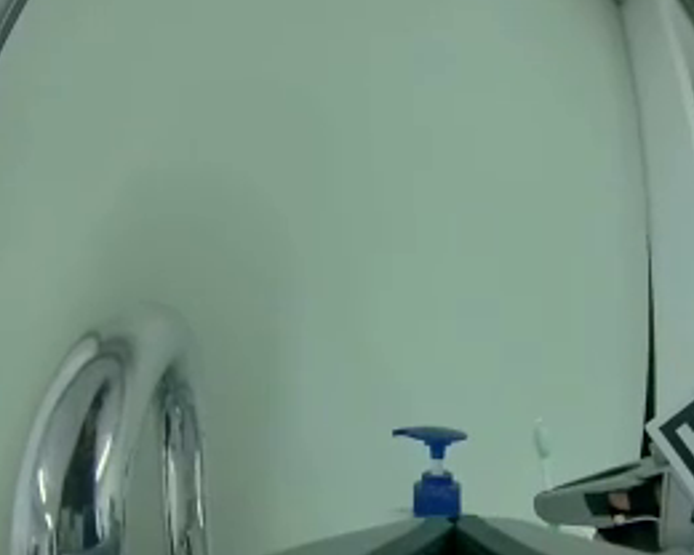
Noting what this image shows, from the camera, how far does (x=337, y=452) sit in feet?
1.562

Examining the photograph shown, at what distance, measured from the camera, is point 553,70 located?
0.890 m

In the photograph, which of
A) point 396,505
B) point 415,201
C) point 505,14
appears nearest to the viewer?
point 396,505

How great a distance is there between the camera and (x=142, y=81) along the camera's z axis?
43.5 centimetres

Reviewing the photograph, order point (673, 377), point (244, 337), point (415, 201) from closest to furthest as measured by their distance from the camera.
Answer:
point (244, 337), point (415, 201), point (673, 377)

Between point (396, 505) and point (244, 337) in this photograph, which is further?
point (396, 505)

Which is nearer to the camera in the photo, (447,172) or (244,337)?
(244,337)

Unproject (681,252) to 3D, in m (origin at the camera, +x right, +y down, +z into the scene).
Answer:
(1.009, -0.109, 0.968)

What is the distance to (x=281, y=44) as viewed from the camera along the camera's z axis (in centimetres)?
52.9

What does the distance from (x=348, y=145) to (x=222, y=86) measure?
6.97 inches

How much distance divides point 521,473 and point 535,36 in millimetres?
1020

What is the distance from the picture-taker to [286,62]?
0.530 m

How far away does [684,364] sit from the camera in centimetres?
89.6

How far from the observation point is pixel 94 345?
0.089m

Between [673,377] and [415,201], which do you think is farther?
[673,377]

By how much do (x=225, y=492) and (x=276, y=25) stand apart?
1.914 ft

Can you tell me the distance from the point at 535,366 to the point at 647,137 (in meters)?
1.036

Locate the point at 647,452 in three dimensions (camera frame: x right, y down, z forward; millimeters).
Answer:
(894, 526, 923)

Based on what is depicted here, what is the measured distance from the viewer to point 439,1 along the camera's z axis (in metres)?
0.706

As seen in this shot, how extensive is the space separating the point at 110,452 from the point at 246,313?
38.8 cm

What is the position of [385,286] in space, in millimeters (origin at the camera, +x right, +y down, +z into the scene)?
(52, 12, 554)

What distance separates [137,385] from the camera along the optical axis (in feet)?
0.306

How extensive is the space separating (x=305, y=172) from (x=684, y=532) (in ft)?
1.733
